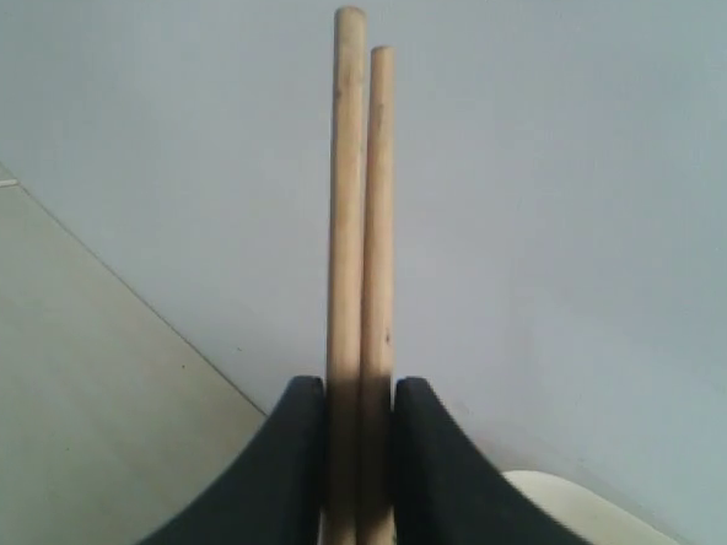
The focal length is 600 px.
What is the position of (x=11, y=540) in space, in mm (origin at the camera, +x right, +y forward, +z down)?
(-192, 334, 146)

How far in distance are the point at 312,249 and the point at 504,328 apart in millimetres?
135

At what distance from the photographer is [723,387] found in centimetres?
26.2

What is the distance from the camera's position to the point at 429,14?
0.29 m

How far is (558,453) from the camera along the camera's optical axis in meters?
0.32

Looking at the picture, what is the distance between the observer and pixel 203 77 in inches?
16.12

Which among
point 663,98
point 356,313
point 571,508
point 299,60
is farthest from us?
point 299,60

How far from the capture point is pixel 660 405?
11.17 inches

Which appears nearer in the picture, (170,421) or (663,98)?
(663,98)

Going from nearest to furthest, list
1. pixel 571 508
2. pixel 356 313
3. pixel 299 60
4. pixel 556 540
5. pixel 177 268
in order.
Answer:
pixel 556 540, pixel 356 313, pixel 571 508, pixel 299 60, pixel 177 268

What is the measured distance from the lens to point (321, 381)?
115mm

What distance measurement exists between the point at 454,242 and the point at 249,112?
0.17 m

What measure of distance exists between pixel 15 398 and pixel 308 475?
0.40m

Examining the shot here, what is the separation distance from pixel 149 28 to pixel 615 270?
0.35 metres

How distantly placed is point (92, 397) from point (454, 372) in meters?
0.26

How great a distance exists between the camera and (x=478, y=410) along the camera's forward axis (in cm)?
34.6

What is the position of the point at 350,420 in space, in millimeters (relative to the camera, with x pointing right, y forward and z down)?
(-2, 109, 26)

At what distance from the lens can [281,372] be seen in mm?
437

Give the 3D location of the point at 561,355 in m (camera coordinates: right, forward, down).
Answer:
(0.099, 0.306, 0.041)

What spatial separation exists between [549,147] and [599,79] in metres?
0.04

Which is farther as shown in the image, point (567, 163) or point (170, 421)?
point (170, 421)

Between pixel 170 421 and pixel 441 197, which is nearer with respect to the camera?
pixel 441 197

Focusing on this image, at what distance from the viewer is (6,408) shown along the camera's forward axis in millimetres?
400
